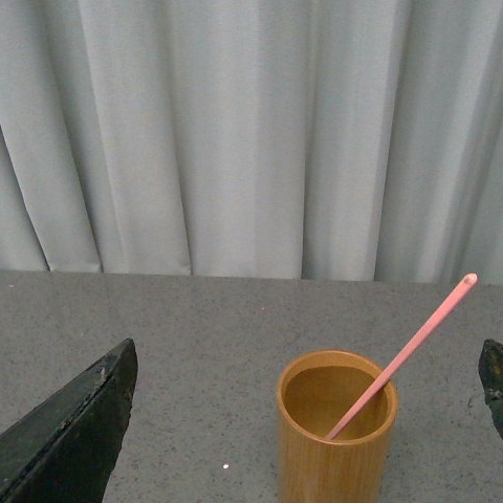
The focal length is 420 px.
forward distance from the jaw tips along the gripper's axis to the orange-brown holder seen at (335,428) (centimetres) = 13
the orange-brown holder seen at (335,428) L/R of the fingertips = right
